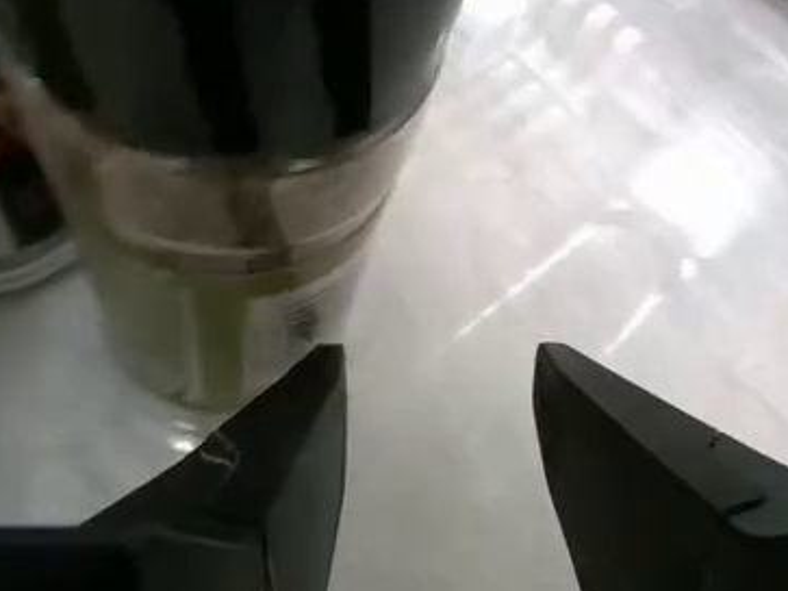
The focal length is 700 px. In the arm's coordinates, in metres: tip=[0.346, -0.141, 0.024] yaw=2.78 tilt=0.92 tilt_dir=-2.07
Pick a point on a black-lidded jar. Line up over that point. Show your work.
Black-lidded jar: pixel (226, 5)
Spot straight below the gripper: (415, 445)
Gap right in the image ~ -0.036 m
Gap up in the image ~ 0.008 m
Image right, in the arm's axes = (cos(yaw), sin(yaw)) = (cos(2.78), sin(2.78)) = (-0.935, 0.354)
Image up, in the arm's axes = (-sin(yaw), cos(yaw)) = (-0.354, -0.935)
Move = gap right * image right + gap up * image up = -0.036 * (-0.935, 0.354) + 0.008 * (-0.354, -0.935) = (0.031, -0.020) m
Goal = tip + move = (0.346, -0.141) + (0.031, -0.020) = (0.377, -0.161) m
Length of the move = sqrt(0.031**2 + (-0.020)**2) = 0.037 m
Lined up before the move (within 0.02 m)? 0.037 >= 0.02, so no
